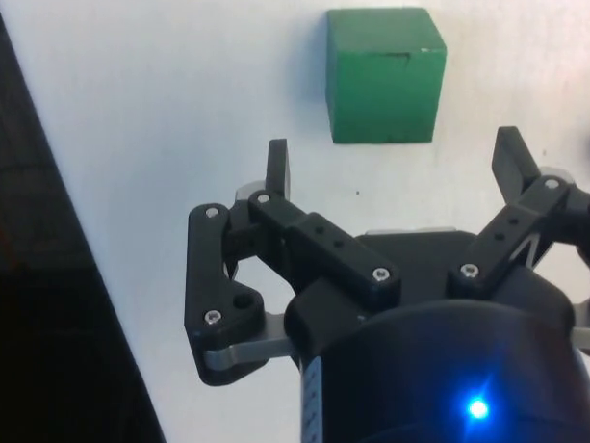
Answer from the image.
**What distance is the green block from the camera at? Answer 'NOT_FOUND' if you can't see it.**
26.3 cm.

